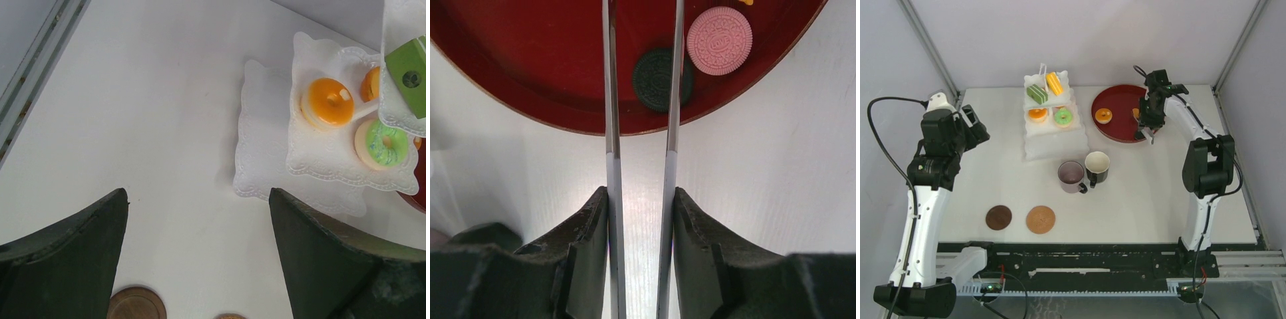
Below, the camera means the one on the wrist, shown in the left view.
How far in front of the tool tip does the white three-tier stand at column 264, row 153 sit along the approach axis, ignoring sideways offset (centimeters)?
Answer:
approximately 23.9 cm
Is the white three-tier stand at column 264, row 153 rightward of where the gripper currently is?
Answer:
yep
